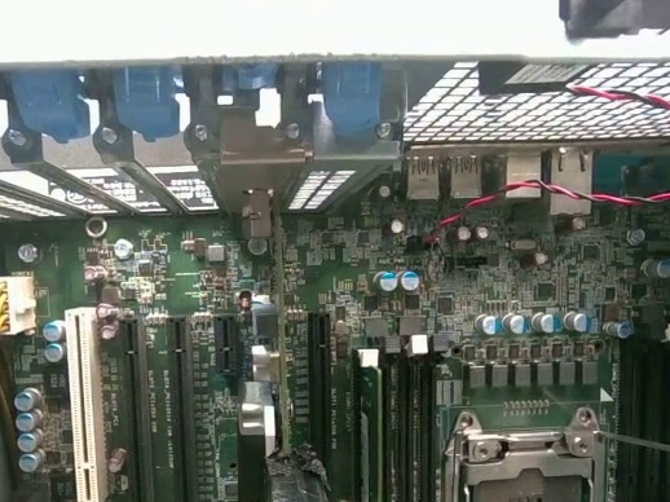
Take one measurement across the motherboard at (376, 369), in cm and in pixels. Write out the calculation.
Physical size ≈ 27.4 cm
Opposite edges: (15, 356), (618, 378)
Size in the image = √((618 − 15)² + (378 − 356)²) = 603 px
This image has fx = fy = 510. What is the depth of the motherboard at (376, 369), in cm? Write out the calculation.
Distance from the camera = focal length × physical size ÷ size in the image = 510 × 27.4 ÷ 603 = 23.2 cm
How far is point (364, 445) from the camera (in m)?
0.221
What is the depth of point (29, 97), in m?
0.098
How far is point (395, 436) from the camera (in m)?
0.229
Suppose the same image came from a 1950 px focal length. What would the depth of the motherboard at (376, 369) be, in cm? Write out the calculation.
Distance from the camera = focal length × physical size ÷ size in the image = 1950 × 27.4 ÷ 603 = 88.6 cm
